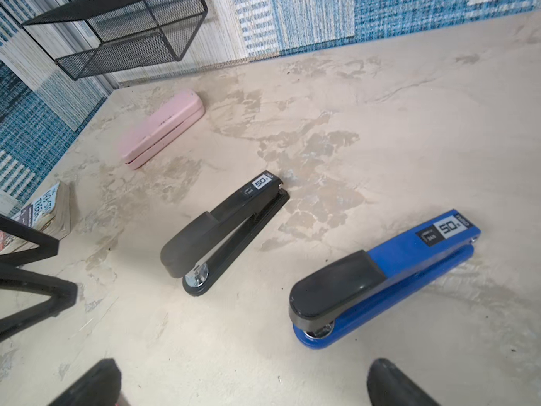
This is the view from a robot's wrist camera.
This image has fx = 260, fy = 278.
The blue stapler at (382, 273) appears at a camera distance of 17.4 cm.
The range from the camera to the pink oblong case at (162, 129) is 43.4 cm.
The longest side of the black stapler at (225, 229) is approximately 14.2 cm.
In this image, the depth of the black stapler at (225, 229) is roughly 25.8 cm.
